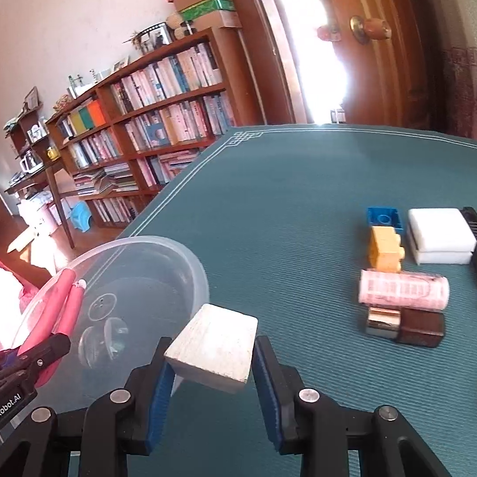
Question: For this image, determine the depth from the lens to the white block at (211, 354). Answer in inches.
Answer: I'd estimate 3.9in.

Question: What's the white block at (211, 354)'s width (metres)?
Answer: Approximately 0.030m.

